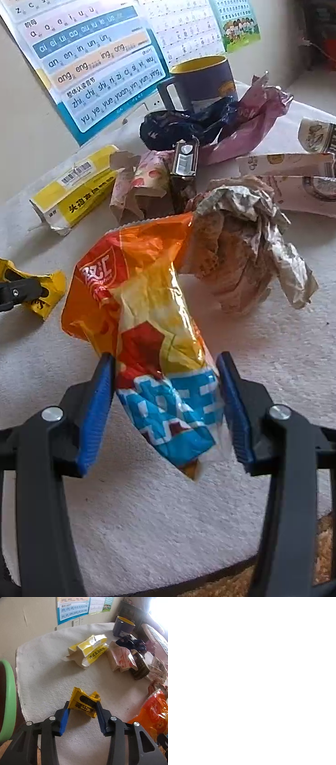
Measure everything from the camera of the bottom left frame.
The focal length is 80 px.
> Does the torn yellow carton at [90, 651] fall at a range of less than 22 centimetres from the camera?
Yes
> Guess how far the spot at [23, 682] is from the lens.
Approx. 14.4 centimetres
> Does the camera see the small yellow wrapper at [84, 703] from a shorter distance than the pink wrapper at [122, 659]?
Yes
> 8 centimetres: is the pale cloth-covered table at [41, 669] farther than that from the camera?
Yes
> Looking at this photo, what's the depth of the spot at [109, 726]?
Approx. 6.7 centimetres
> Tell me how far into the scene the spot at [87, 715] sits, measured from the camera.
Approx. 13.4 centimetres
